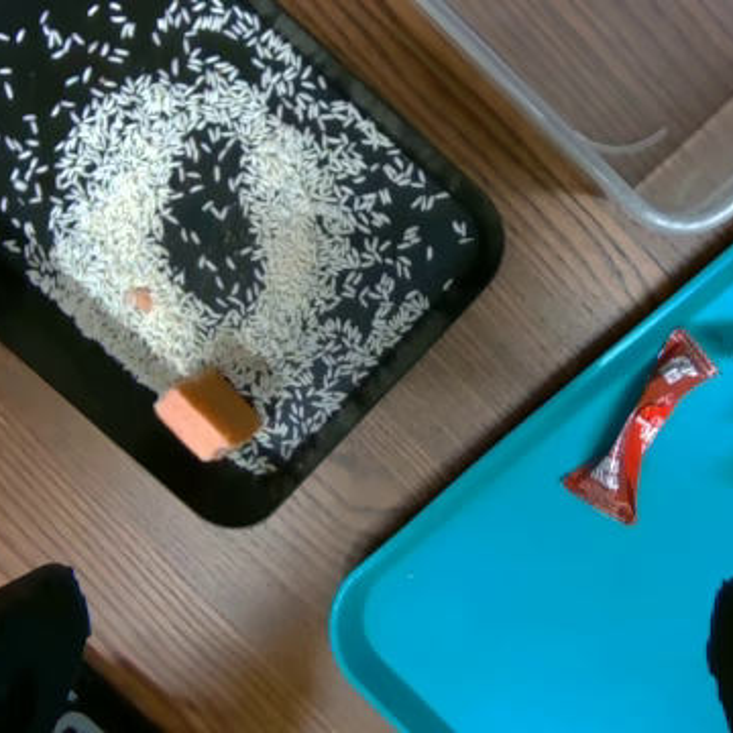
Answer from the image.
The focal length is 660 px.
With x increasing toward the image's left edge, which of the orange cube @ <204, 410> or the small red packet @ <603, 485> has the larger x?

the orange cube

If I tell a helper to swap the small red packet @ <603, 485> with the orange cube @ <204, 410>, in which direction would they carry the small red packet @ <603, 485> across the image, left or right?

left

